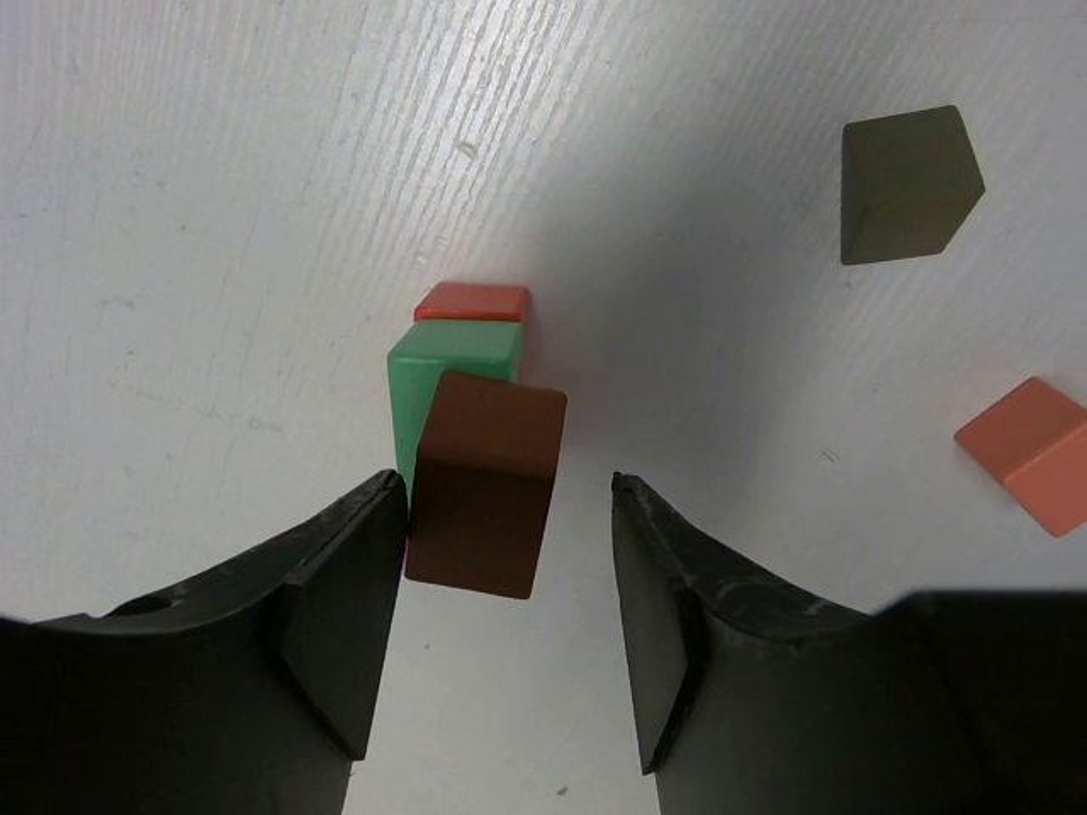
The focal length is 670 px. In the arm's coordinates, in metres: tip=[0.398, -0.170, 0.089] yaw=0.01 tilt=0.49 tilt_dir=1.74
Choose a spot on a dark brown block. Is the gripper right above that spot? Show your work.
Dark brown block: pixel (493, 433)
Going straight down, the gripper lands at: (506, 488)
Error right in the picture: about -0.003 m
Error up in the picture: about 0.014 m
Picture right, in the arm's axes = (cos(yaw), sin(yaw)) = (cos(0.01), sin(0.01)) = (1.000, 0.010)
Picture up, in the arm's axes = (-sin(yaw), cos(yaw)) = (-0.010, 1.000)
Move = error right * picture right + error up * picture up = -0.003 * (1.000, 0.010) + 0.014 * (-0.010, 1.000) = (-0.003, 0.014) m
Goal = tip + move = (0.398, -0.170) + (-0.003, 0.014) = (0.395, -0.156) m
Distance to move = sqrt((-0.003)^2 + 0.014^2) = 0.014 m
Lined up (within 0.02 m)? 0.014 < 0.02, so yes
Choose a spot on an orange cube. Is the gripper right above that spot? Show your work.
Orange cube: pixel (450, 301)
Going straight down, the gripper lands at: (506, 488)
Error right in the picture: about -0.023 m
Error up in the picture: about 0.029 m
Picture right, in the arm's axes = (cos(yaw), sin(yaw)) = (cos(0.01), sin(0.01)) = (1.000, 0.010)
Picture up, in the arm's axes = (-sin(yaw), cos(yaw)) = (-0.010, 1.000)
Move = error right * picture right + error up * picture up = -0.023 * (1.000, 0.010) + 0.029 * (-0.010, 1.000) = (-0.023, 0.029) m
Goal = tip + move = (0.398, -0.170) + (-0.023, 0.029) = (0.375, -0.141) m
Distance to move = sqrt((-0.023)^2 + 0.029^2) = 0.037 m
Lined up (within 0.02 m)? 0.037 >= 0.02, so no
